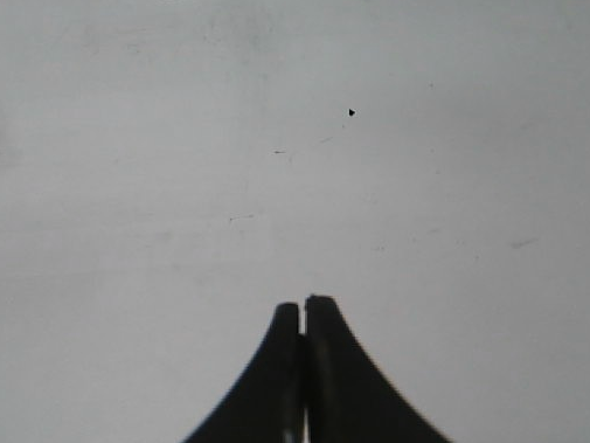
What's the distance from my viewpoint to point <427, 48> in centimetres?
41 centimeters
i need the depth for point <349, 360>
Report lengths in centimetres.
9 centimeters
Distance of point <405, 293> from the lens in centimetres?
34 centimeters
